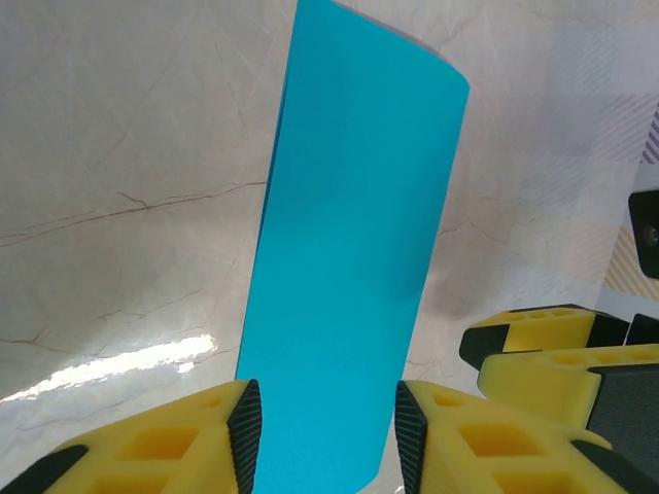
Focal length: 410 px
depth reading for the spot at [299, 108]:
4.9 in
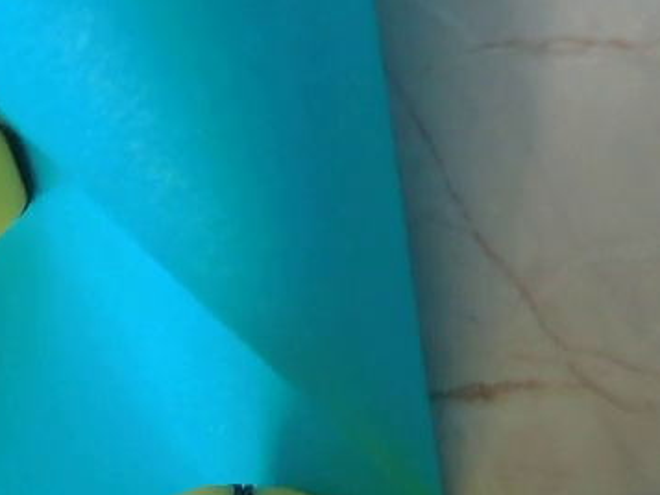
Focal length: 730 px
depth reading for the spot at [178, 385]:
4.0 in
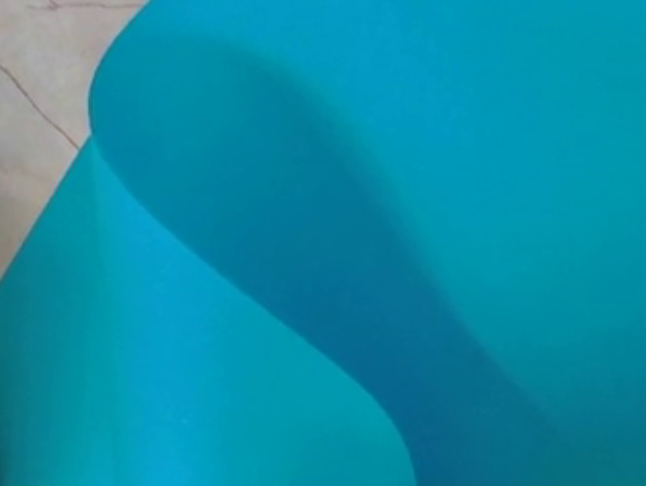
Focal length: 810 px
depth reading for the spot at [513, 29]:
3.6 in
